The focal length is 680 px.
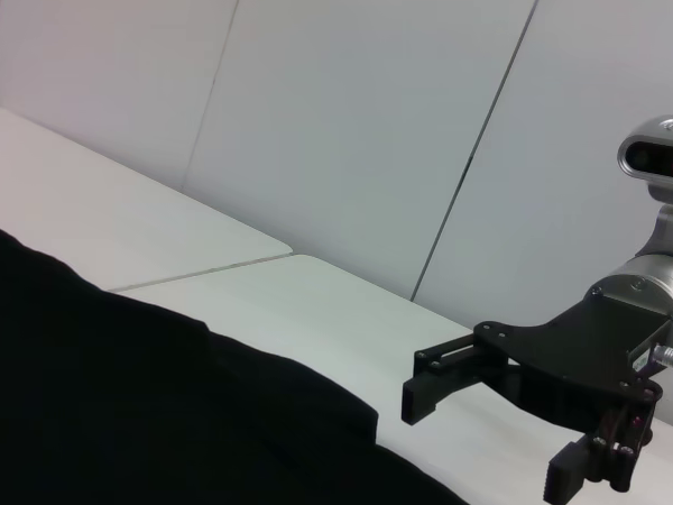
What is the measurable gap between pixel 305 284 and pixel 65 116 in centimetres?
51.9

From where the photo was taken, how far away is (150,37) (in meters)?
0.979

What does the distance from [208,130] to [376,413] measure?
0.603m

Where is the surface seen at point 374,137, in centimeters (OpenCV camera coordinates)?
(4.9, -15.0, 89.2)

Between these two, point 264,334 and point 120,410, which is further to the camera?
point 264,334

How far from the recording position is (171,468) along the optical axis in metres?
0.364

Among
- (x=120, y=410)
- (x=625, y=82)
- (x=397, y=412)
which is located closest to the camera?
(x=120, y=410)

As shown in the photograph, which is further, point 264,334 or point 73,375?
point 264,334

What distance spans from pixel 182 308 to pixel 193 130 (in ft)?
1.482

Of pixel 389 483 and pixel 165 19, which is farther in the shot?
pixel 165 19

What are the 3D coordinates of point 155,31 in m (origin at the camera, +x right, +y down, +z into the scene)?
(-0.257, -0.313, 0.976)

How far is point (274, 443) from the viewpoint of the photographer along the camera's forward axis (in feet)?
1.351

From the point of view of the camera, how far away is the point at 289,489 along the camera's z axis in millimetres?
376

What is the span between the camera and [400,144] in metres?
0.882

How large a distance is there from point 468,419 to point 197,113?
597 mm

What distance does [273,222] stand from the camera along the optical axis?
0.959 metres

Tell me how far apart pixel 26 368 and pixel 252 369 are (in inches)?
6.11

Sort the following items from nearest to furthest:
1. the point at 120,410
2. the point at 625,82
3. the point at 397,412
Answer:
the point at 120,410, the point at 397,412, the point at 625,82

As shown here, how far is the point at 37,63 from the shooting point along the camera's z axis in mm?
1046

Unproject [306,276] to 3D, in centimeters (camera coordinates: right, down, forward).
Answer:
(-3.5, 2.9, 81.2)

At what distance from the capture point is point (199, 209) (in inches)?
36.27

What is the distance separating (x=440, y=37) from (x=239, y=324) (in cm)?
46.1

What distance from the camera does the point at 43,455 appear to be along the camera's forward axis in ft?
1.122
